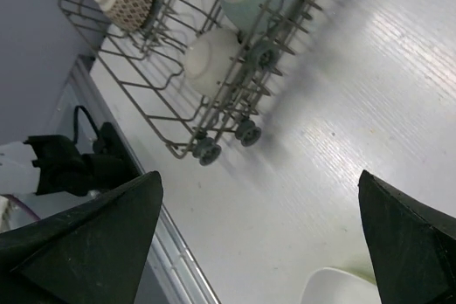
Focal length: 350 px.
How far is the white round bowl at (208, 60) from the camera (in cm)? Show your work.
Real size ≈ 8.6 cm
Edges: (196, 90), (221, 28)
Apparent size = √((221 - 196)² + (90 - 28)²) = 67 px
Depth = focal length × real size / apparent size = 350 × 8.6 / 67 = 44.9 cm
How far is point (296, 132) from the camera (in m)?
0.410
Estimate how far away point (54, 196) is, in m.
0.754
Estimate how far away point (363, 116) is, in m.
0.362
